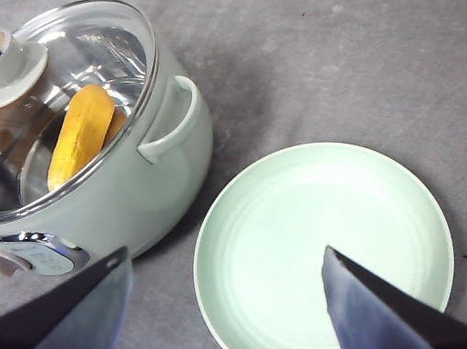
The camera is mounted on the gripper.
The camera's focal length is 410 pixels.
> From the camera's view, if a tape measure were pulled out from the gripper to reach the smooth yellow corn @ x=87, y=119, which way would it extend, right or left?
Left.
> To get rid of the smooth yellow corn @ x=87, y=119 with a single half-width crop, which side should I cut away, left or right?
Left.
